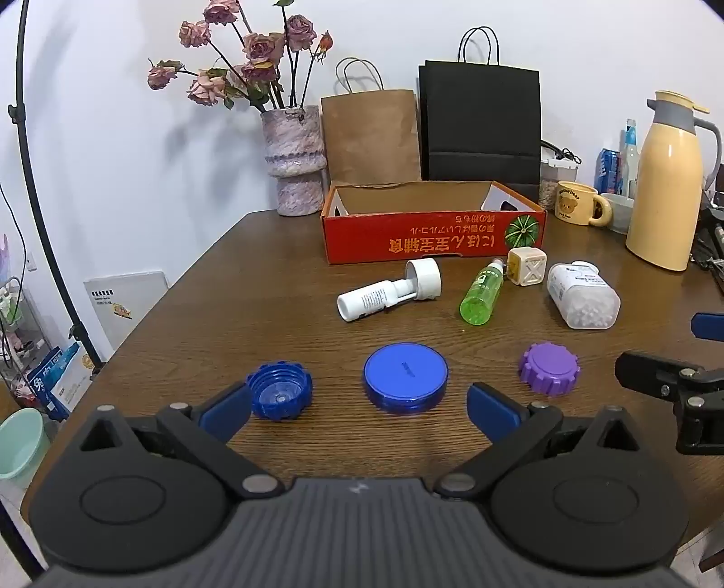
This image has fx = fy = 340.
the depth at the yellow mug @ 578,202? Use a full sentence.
Looking through the camera, the yellow mug @ 578,202 is about 581 millimetres away.
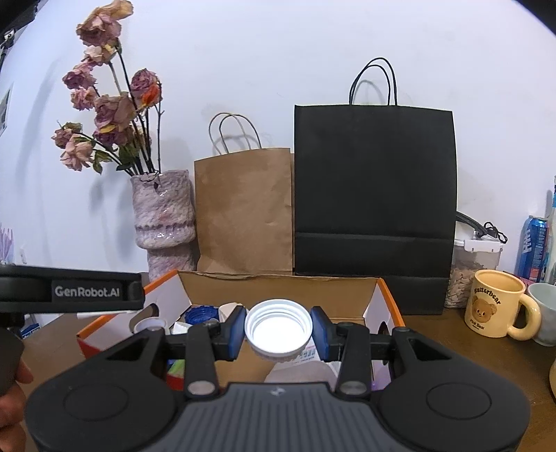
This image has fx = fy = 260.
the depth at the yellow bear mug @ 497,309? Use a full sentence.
Looking through the camera, the yellow bear mug @ 497,309 is about 263 millimetres away.
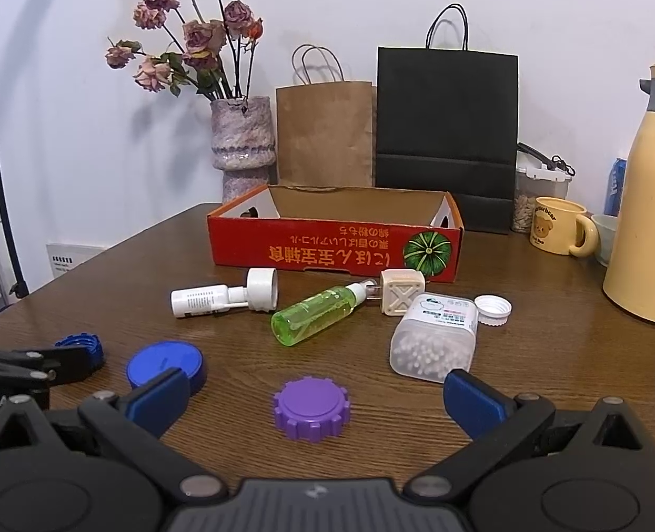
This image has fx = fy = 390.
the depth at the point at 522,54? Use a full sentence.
Looking through the camera, the point at 522,54 is about 635 millimetres away.
